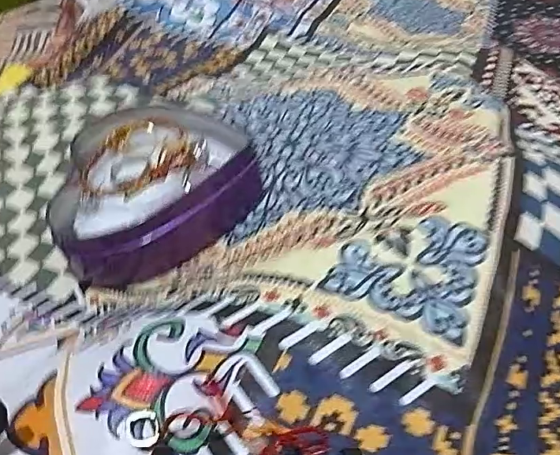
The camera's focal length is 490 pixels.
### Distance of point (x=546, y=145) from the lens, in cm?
Roughly 26.6 centimeters from the viewpoint.

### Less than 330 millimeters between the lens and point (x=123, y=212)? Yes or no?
yes

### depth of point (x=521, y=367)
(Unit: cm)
14.5 centimeters or so.

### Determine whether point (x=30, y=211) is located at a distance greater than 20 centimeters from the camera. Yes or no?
yes

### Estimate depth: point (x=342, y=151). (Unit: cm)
Somewhere near 25.1 centimeters.

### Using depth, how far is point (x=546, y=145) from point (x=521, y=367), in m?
They're about 0.177 meters apart.

